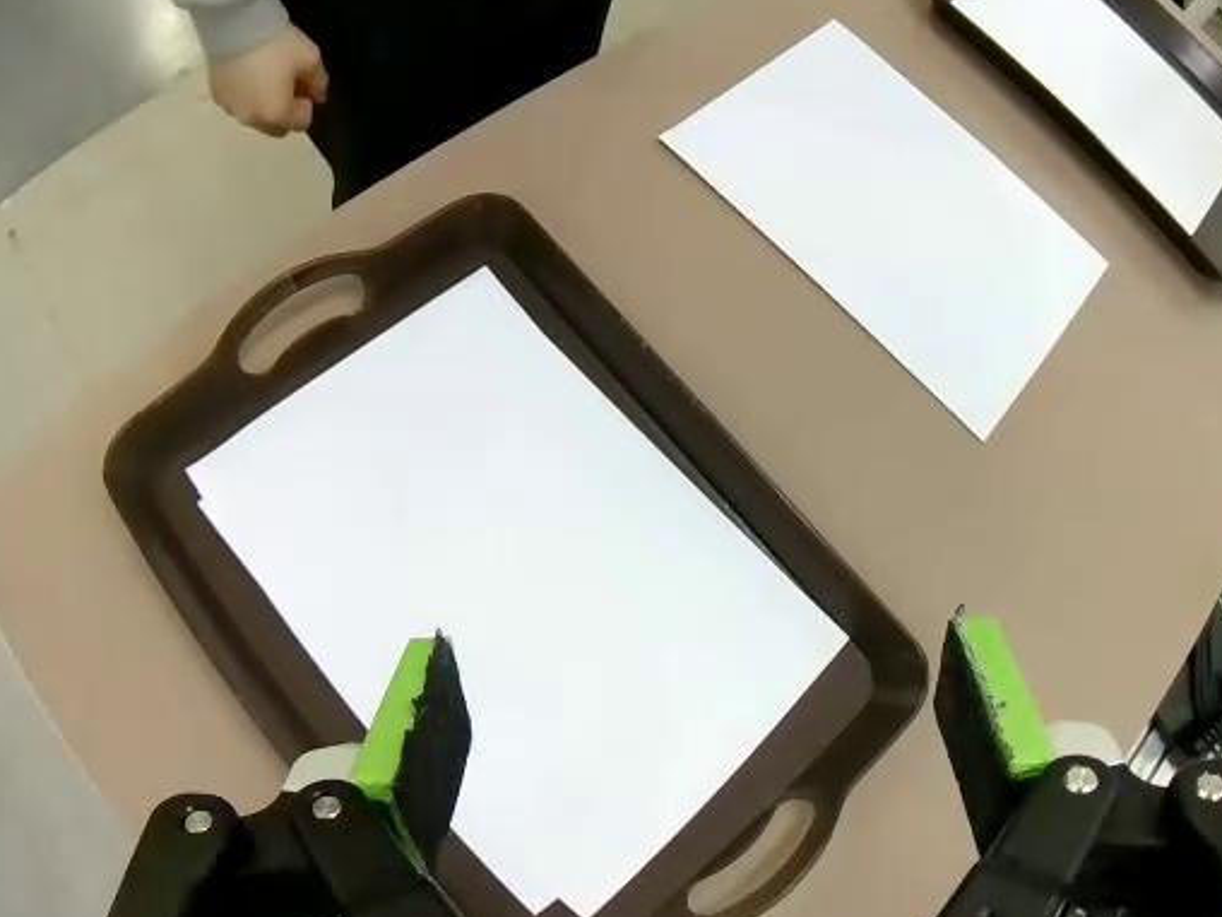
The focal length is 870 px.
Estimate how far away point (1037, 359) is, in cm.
57.1
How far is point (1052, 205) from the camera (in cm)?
63.3
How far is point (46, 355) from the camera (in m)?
1.257
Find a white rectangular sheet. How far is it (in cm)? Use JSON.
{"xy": [867, 186], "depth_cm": 59.6}
